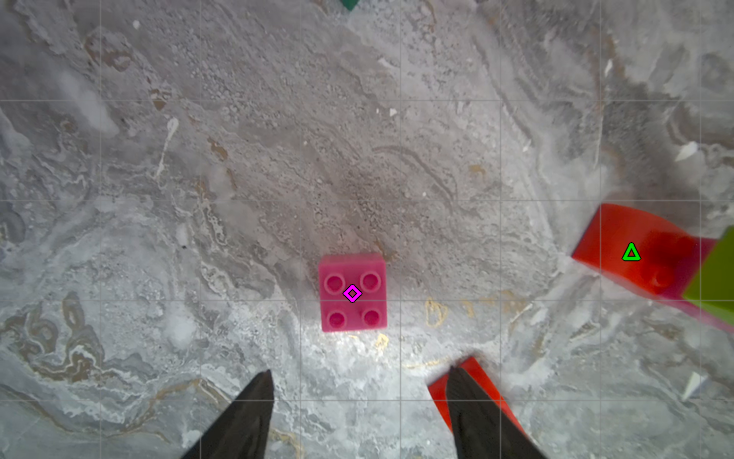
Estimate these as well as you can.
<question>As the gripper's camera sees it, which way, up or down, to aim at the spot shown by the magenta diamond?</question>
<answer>Up</answer>
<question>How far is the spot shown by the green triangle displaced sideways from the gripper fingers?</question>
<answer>Right by 131 mm</answer>
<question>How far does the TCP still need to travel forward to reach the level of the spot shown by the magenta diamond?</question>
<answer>Approx. 30 mm</answer>
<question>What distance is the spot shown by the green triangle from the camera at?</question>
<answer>Approx. 124 mm</answer>
